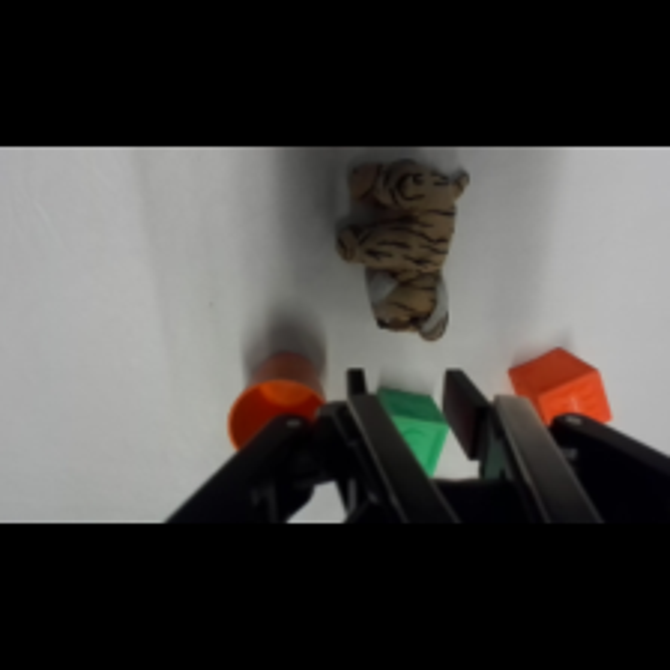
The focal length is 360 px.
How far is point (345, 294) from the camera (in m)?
0.33
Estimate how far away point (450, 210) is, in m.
0.27
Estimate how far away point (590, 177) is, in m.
0.31
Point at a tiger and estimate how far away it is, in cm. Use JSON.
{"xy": [402, 246], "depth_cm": 26.7}
